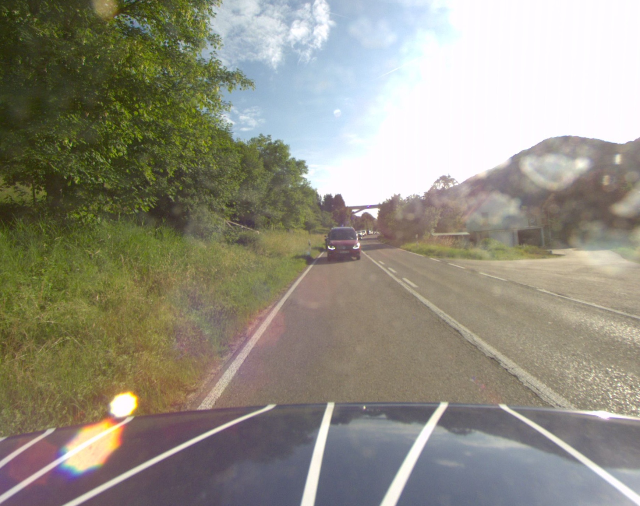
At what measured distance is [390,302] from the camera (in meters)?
7.64

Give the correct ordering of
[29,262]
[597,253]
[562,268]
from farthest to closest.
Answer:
[597,253] > [562,268] > [29,262]

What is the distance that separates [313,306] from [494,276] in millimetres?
6740

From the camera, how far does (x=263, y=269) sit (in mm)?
13001

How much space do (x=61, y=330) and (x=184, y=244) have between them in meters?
8.44

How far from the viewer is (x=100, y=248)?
8404 millimetres

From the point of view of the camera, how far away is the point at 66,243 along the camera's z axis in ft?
26.2

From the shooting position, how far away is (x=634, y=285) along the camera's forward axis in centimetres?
940

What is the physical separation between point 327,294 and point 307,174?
115 ft

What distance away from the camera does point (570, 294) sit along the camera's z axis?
782 cm

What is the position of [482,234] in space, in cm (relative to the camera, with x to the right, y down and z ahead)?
(2085, -240, 4193)

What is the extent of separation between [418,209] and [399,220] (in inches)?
291

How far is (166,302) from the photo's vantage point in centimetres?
685

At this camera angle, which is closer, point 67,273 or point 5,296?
point 5,296

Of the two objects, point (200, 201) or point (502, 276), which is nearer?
point (502, 276)

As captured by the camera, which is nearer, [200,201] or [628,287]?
[628,287]

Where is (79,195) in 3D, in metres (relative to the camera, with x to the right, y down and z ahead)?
(-6.22, -1.51, 8.88)

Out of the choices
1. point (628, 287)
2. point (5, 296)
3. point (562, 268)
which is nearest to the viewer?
point (5, 296)

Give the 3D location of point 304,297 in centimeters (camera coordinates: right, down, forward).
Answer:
(-38, 112, 872)

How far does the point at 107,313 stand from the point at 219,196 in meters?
12.2

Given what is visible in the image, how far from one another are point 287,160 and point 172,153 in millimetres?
28994

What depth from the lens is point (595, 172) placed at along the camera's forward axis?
4324 centimetres

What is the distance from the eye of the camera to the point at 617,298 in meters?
7.38
